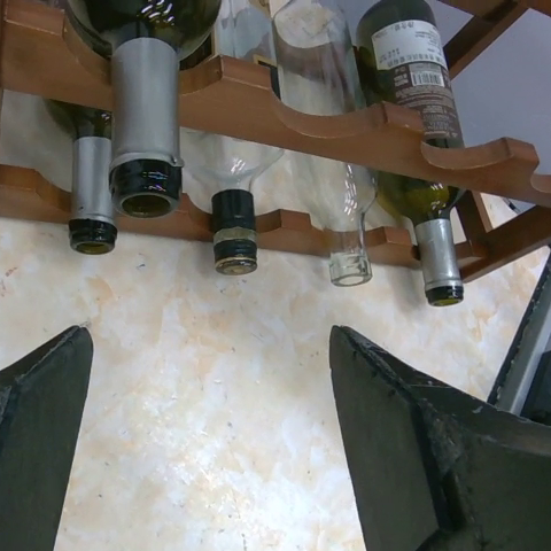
### If the gripper pushed the green wine bottle seen at (87,123) sideways away from itself, which way would the green wine bottle seen at (87,123) slide, left or right, from the camera's view?
1: right
2: left
2

### From the wrist camera's view, which side of the green wine bottle seen at (87,123) faces toward the gripper: right or left?
1: right
2: left
1

